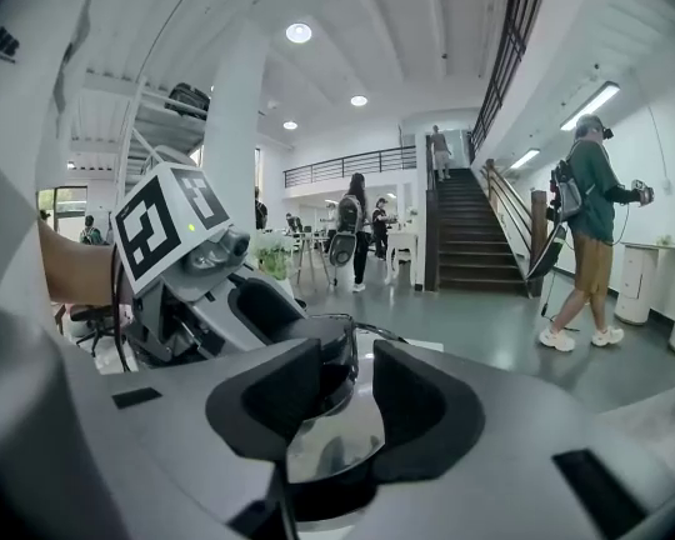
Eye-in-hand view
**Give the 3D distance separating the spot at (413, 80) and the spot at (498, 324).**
7.65 metres

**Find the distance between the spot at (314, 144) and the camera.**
6.55 metres

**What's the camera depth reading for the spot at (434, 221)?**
2.13 metres

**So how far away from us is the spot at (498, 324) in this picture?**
1.36 metres

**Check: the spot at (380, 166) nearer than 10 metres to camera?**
yes

